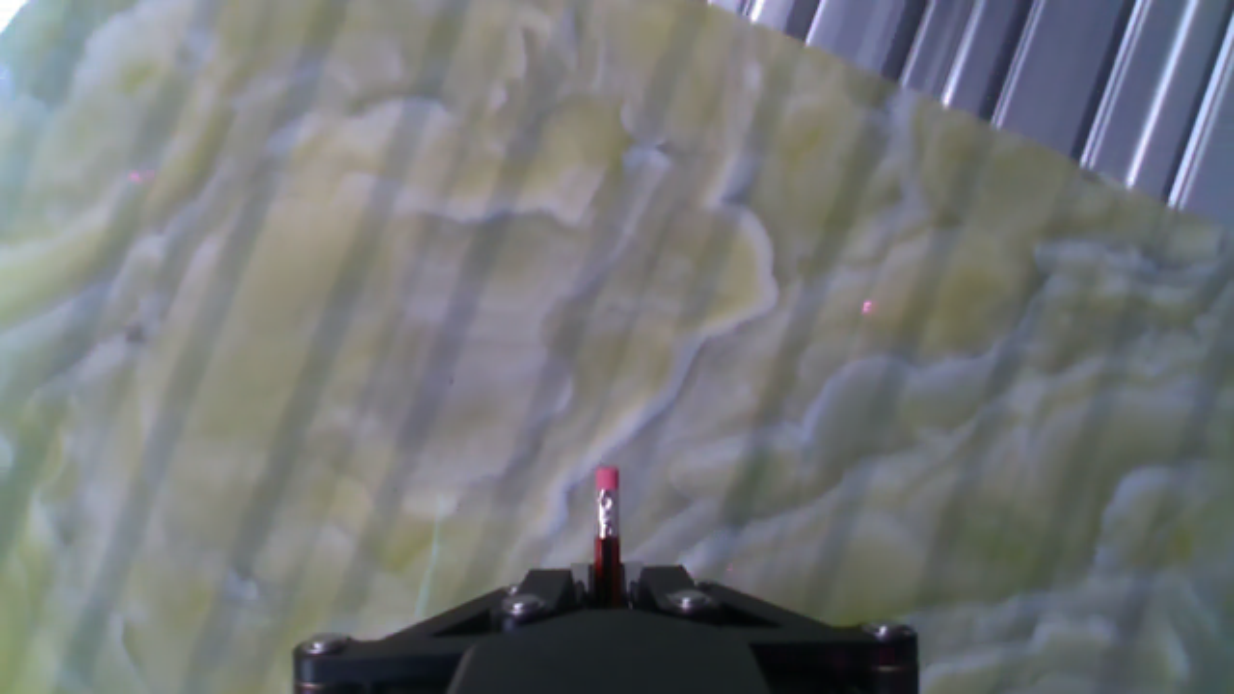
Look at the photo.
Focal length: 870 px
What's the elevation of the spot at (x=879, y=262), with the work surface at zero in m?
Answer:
approximately 0.000 m
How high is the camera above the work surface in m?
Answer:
approximately 0.314 m
